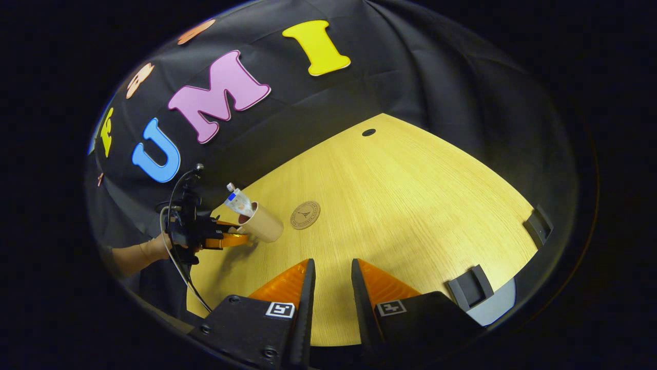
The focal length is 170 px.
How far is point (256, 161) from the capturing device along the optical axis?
2.230 feet

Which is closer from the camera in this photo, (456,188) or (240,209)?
(456,188)

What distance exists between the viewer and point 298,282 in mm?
105

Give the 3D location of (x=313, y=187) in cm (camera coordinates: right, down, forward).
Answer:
(-4.7, -0.5, 48.6)

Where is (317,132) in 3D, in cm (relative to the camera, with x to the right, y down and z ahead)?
(-5.0, -27.5, 66.3)

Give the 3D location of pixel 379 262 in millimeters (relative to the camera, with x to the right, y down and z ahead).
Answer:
(82, 136, 237)

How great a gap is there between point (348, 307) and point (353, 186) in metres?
0.305

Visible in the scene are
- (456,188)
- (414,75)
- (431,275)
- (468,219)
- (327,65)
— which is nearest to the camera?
(431,275)

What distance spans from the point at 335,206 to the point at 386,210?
4.93 inches

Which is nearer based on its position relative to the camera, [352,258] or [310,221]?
[352,258]

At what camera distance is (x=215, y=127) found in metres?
0.491

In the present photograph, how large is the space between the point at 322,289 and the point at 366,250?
11.2 centimetres

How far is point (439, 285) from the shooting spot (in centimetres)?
15.7

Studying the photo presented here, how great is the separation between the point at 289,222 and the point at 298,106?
1.571 ft

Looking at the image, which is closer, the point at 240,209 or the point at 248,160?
the point at 240,209

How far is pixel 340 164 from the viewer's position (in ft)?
1.679

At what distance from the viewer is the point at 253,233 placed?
1.168 feet

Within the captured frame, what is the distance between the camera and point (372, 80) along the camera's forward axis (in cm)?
52.0

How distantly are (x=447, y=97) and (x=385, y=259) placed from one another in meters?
0.735

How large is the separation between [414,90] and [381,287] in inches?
33.48

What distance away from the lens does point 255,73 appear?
0.392m

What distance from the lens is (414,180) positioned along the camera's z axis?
1.072ft

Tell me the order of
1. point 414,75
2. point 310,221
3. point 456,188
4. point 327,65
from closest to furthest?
point 456,188 → point 310,221 → point 327,65 → point 414,75
